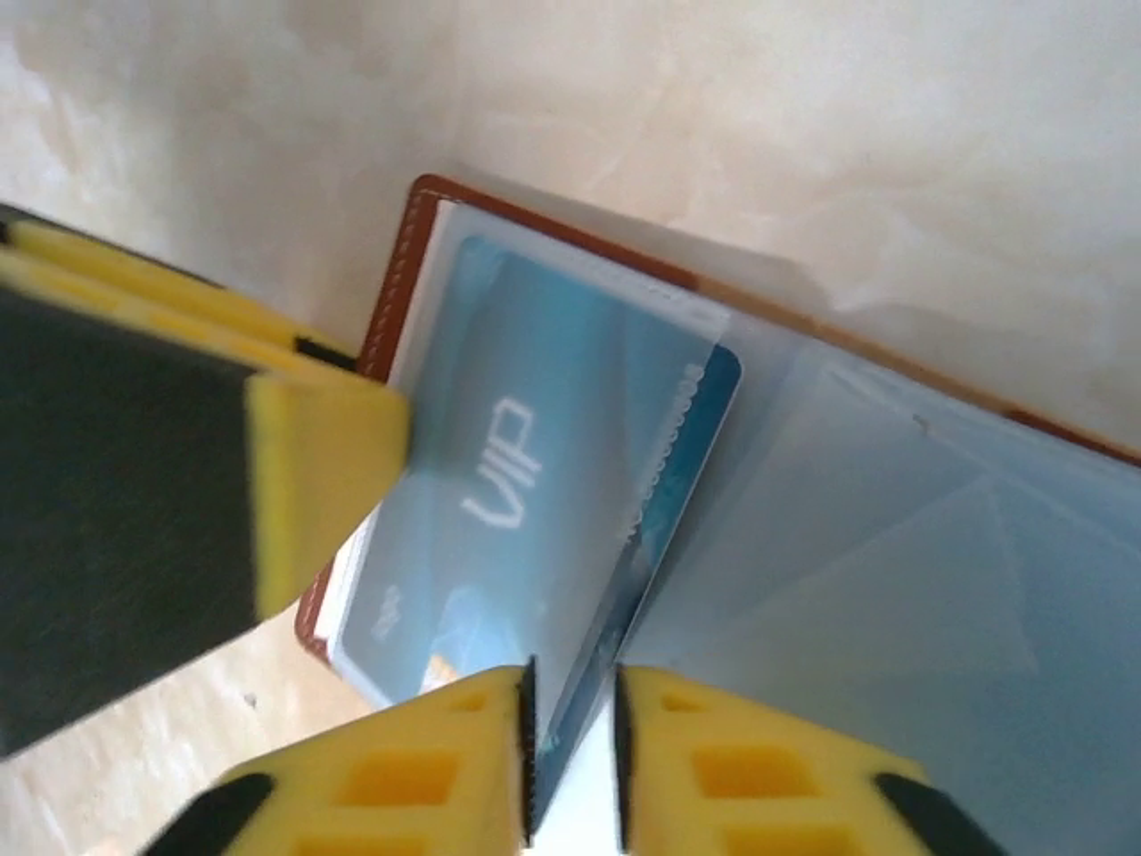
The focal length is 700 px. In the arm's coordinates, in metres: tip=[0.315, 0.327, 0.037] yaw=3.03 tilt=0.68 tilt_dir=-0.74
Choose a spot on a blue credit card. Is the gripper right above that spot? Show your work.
Blue credit card: at (535, 482)
Going straight down, the gripper lands at: (623, 667)
Error right in the picture ≈ -0.014 m
Error up in the picture ≈ 0.028 m
Picture right, in the arm's axes = (cos(yaw), sin(yaw)) = (cos(3.03), sin(3.03)) = (-0.994, 0.111)
Picture up, in the arm's axes = (-sin(yaw), cos(yaw)) = (-0.111, -0.994)
Move = error right × picture right + error up × picture up = -0.014 × (-0.994, 0.111) + 0.028 × (-0.111, -0.994) = (0.011, -0.029) m
New position = tip + move = (0.315, 0.327) + (0.011, -0.029) = (0.326, 0.298) m
Length of the move = √(0.011² + (-0.029)²) = 0.031 m
Lined up (within 0.02 m)? 0.031 ≥ 0.02, so no
